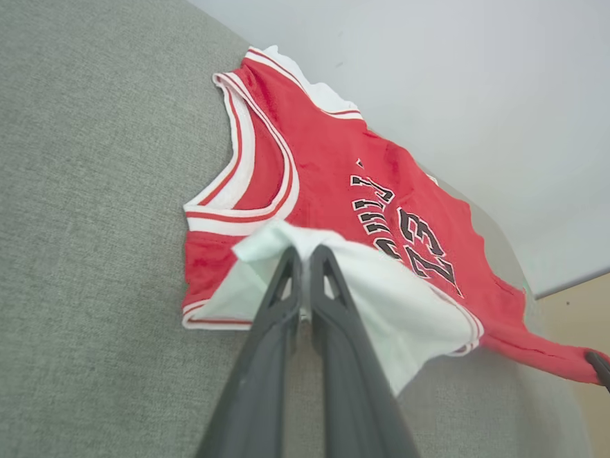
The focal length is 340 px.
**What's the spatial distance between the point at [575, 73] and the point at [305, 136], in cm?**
59.7cm.

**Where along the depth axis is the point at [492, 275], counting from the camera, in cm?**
44.4cm.

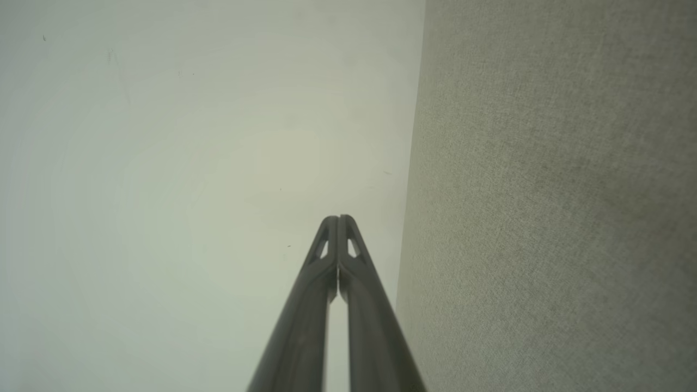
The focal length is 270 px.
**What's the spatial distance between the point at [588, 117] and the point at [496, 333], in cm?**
16.6cm.

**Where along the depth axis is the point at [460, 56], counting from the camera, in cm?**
25.3cm.

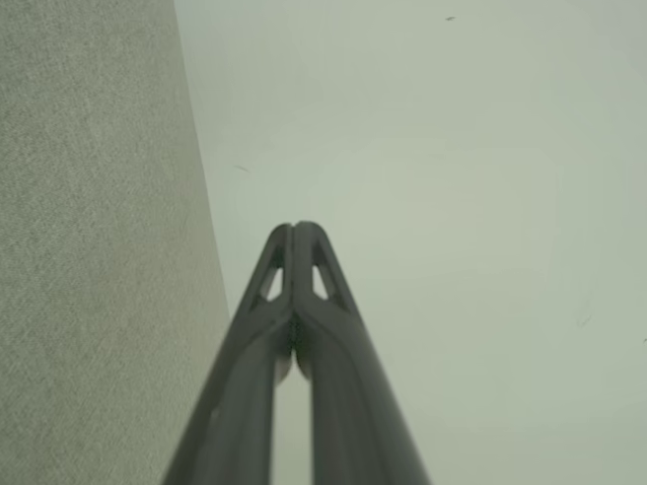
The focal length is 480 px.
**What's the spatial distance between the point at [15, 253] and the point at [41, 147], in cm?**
4.8cm.

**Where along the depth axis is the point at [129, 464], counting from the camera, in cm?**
28.1cm.

